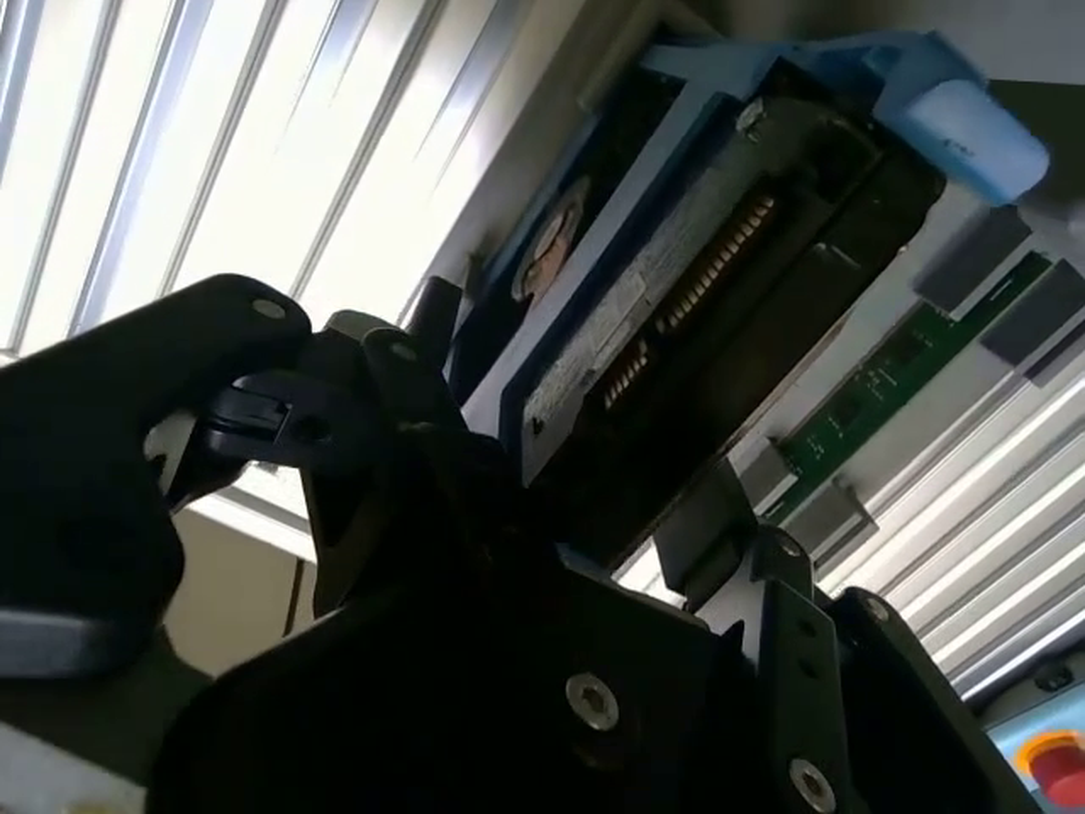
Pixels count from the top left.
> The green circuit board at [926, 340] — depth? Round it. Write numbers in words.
twenty-three centimetres
